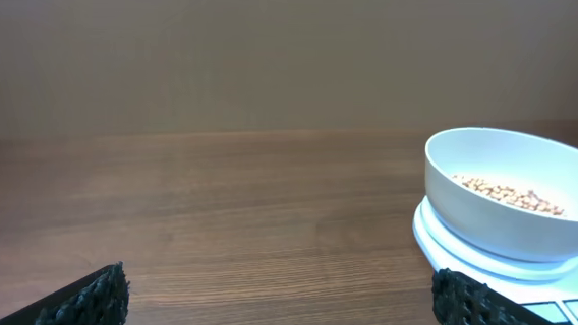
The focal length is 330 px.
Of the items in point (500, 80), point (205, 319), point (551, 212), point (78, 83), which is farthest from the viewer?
point (500, 80)

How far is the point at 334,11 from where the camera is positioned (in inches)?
21.06

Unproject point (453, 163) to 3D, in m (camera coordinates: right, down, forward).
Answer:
(0.185, 0.001, 0.371)

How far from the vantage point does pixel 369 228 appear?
1.242ft

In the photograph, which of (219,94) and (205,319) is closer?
(205,319)

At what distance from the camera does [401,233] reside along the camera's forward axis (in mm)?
370

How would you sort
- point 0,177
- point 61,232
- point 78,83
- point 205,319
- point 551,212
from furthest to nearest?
point 78,83 → point 0,177 → point 61,232 → point 551,212 → point 205,319

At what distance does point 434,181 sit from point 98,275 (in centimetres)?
28.6

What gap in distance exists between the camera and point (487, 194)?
34.4cm

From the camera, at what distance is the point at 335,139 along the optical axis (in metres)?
0.589

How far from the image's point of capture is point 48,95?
0.545m

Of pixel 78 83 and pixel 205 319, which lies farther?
pixel 78 83

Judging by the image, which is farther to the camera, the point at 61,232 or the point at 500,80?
the point at 500,80

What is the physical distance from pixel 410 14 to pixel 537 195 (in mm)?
352

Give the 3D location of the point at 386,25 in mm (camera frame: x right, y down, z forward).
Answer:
(163, -229, 555)

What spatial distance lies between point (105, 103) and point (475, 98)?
2.232 ft

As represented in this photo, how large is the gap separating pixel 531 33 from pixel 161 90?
662mm

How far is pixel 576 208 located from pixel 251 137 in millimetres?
453

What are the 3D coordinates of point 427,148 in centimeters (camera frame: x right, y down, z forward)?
(13.6, -1.3, 32.3)

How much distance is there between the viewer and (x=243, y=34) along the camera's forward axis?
53.5 centimetres

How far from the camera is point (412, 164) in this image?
20.13 inches

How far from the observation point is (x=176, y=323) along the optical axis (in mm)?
269

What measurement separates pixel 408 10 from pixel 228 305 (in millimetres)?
522
